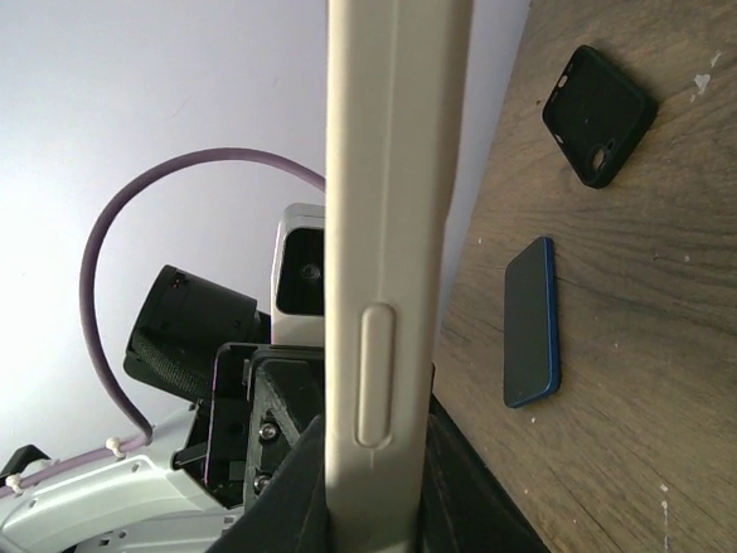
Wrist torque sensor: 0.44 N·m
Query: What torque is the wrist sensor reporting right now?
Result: 0.44 N·m
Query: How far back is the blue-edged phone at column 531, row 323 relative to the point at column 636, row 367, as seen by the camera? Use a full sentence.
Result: The depth gap between the point at column 636, row 367 and the farther blue-edged phone at column 531, row 323 is 119 mm.
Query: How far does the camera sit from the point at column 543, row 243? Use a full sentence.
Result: The distance between the lens and the point at column 543, row 243 is 436 mm.
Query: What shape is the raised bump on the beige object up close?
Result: A long, rounded pill shape.
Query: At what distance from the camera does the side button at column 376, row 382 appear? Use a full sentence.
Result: Measured from the camera, the side button at column 376, row 382 is 58 mm away.
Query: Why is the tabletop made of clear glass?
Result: It isn't; it's brown with a wood grain.
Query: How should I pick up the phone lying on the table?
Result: Hold it gently by its edges and avoid pressing on its flat face.
